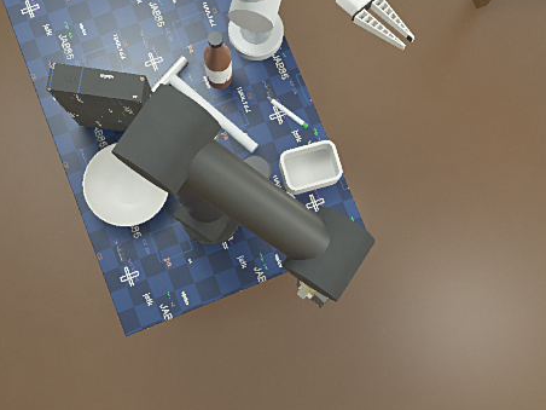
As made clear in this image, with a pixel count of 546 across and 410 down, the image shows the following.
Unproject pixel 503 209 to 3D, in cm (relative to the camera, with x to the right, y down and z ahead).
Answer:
(86.9, 1.8, 248.4)

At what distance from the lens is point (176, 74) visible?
155.5 centimetres

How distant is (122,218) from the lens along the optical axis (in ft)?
4.898

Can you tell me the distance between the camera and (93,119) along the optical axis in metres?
1.468

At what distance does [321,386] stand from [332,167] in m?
1.095

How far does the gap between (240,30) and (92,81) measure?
0.409m

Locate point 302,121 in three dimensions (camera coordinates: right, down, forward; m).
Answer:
(0.070, -0.198, 1.558)

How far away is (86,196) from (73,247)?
996 mm

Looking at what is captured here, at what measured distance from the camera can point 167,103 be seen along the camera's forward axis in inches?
34.53

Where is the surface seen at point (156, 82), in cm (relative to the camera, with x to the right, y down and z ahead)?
(-27.4, -28.7, 154.4)

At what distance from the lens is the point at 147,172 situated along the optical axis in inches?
33.92

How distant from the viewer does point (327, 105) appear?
2518 mm

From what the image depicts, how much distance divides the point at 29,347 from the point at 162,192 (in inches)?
46.01

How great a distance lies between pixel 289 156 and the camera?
153.5 centimetres

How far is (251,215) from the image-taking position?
0.959 m

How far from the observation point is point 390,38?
143.0 centimetres

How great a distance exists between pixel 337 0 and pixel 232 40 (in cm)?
26.3
